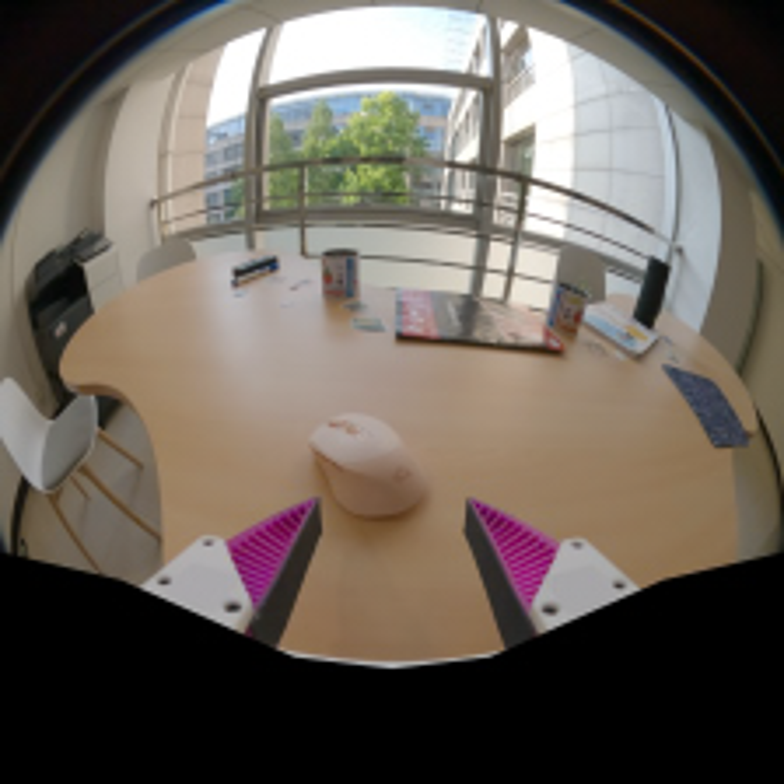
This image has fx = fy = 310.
> How far does the camera sit from the round wooden table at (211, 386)?
33.6 centimetres
> hey which is further back, the mouse or the cylindrical container
the cylindrical container
> Tell me how far it is between the cylindrical container at (341, 271) and the round wooden table.
31.3 centimetres
> How much is the width of the mouse?
6.6 centimetres
